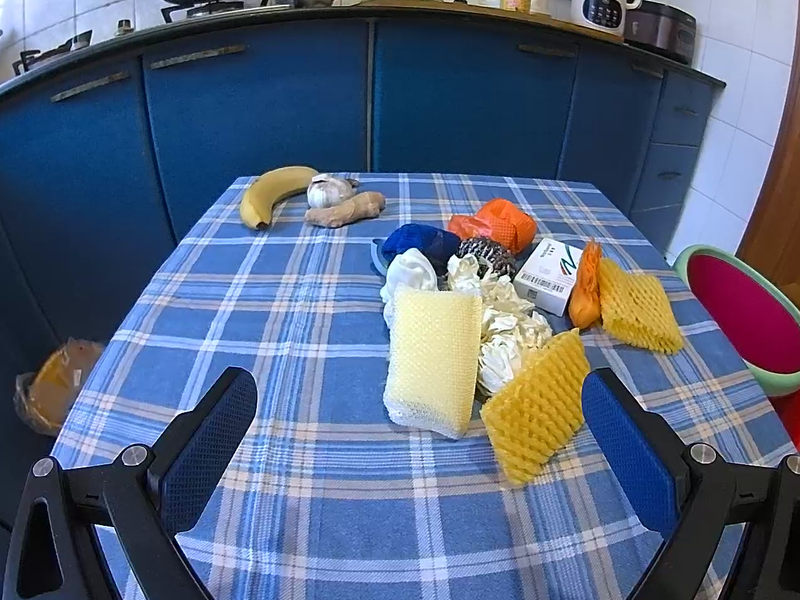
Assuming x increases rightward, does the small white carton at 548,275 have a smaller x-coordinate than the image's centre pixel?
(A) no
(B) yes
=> (A)
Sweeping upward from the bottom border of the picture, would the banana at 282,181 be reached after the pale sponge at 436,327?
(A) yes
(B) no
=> (A)
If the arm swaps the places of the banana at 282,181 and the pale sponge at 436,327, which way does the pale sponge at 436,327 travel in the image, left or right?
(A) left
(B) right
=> (A)
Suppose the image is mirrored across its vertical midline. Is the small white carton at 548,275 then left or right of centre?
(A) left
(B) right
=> (A)
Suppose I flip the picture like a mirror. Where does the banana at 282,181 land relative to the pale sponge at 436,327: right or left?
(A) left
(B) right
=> (B)
